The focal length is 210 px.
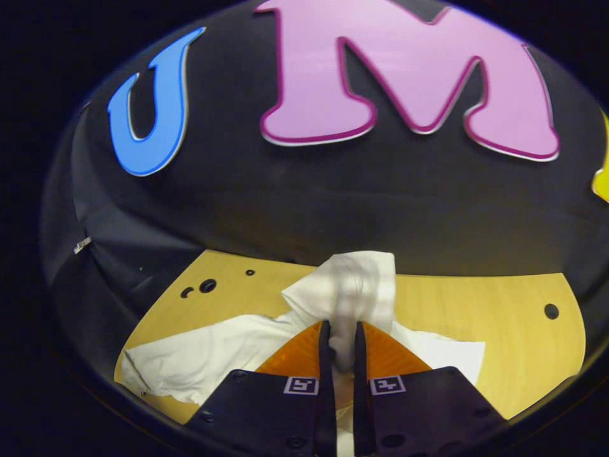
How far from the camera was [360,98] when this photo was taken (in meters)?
0.153

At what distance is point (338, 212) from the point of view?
298mm

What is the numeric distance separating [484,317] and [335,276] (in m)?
0.352

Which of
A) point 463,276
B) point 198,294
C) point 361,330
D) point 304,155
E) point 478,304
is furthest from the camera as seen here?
point 198,294

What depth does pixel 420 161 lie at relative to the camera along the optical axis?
7.56 inches

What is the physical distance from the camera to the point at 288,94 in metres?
0.167

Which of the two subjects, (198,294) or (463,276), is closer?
(463,276)

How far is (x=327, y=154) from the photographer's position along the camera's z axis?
0.728 feet

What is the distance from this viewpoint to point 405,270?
0.382m

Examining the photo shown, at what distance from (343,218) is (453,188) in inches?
6.58

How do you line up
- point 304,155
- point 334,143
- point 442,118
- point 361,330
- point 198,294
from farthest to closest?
point 198,294, point 304,155, point 334,143, point 442,118, point 361,330

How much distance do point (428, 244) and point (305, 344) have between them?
0.292m

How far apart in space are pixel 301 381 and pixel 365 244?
0.307m

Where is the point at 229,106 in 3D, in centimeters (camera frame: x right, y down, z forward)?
(-9.9, -16.8, 19.7)

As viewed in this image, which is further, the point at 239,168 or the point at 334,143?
the point at 239,168

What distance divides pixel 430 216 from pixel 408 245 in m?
0.084

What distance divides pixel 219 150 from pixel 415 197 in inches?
11.00

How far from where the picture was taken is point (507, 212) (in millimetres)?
190

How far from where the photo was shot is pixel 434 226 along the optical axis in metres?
0.262

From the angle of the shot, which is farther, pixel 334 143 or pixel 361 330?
pixel 334 143

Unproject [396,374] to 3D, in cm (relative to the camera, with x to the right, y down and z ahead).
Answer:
(3.7, 7.3, 6.1)

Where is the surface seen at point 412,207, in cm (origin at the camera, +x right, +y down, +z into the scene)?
(14.6, -3.3, 24.8)

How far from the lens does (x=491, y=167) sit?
0.157 m
